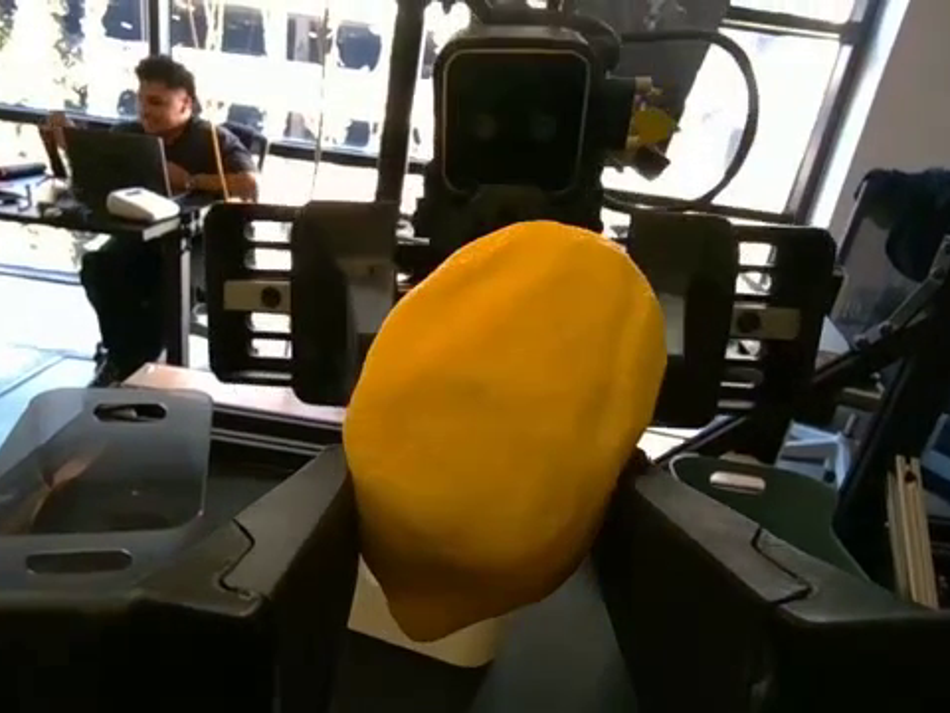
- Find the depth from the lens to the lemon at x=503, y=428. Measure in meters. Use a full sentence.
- From where the picture was taken, the lemon at x=503, y=428 is about 0.086m away.
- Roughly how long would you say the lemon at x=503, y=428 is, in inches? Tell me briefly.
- The maximum extent of the lemon at x=503, y=428 is roughly 2.6in.
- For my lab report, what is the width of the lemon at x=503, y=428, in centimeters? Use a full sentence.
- Side to side, the width of the lemon at x=503, y=428 is about 3.8cm.
